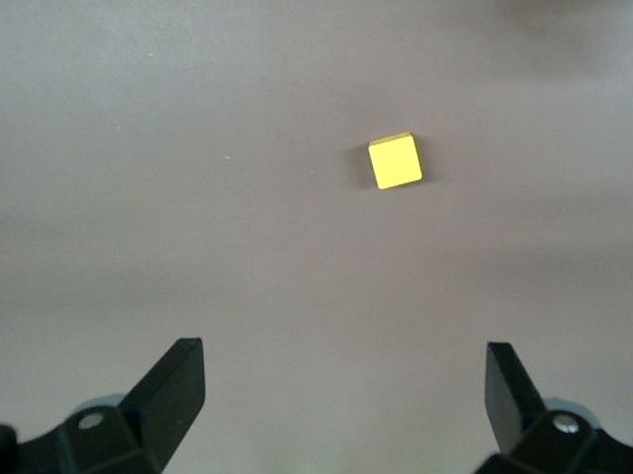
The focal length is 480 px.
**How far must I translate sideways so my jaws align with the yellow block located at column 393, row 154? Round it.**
Right 3 centimeters.

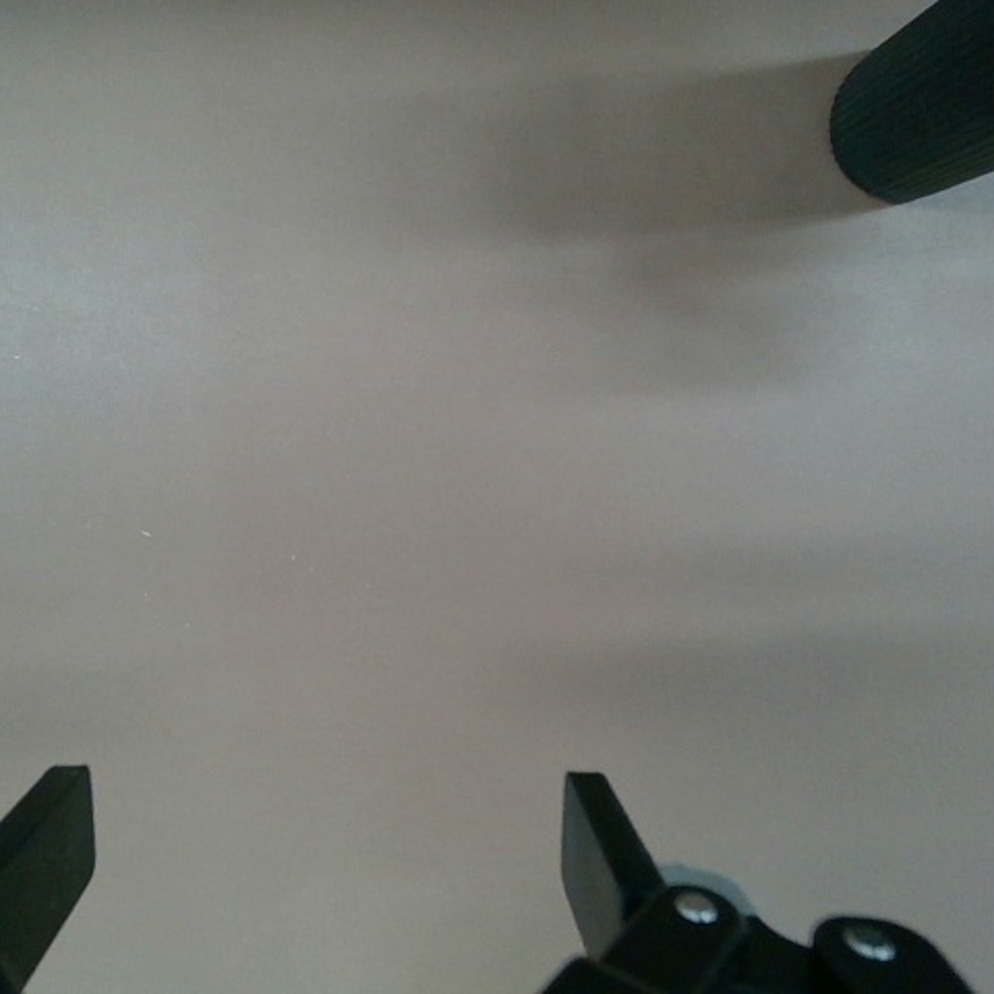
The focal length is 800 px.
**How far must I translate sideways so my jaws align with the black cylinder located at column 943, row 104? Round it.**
Right 29 centimeters.

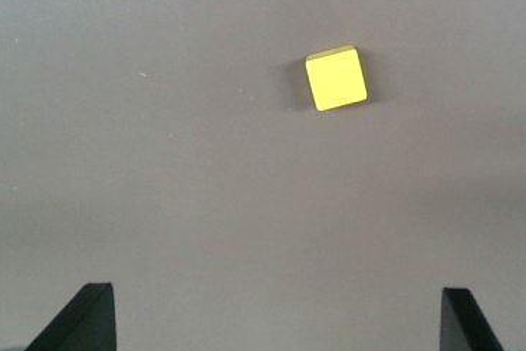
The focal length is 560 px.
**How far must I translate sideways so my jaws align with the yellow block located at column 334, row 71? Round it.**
Right 3 centimeters.

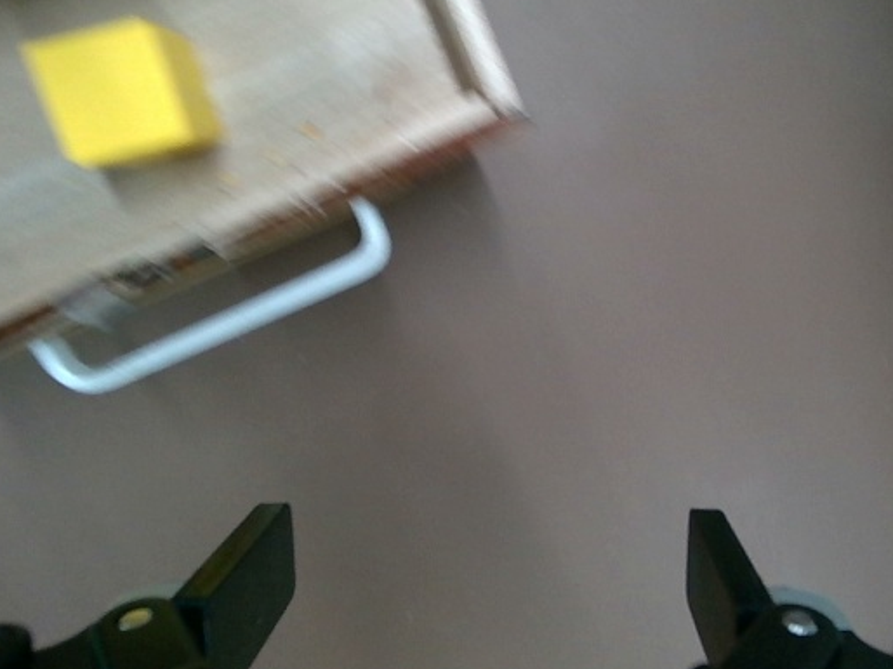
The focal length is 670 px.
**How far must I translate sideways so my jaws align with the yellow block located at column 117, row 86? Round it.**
Left 16 centimeters.

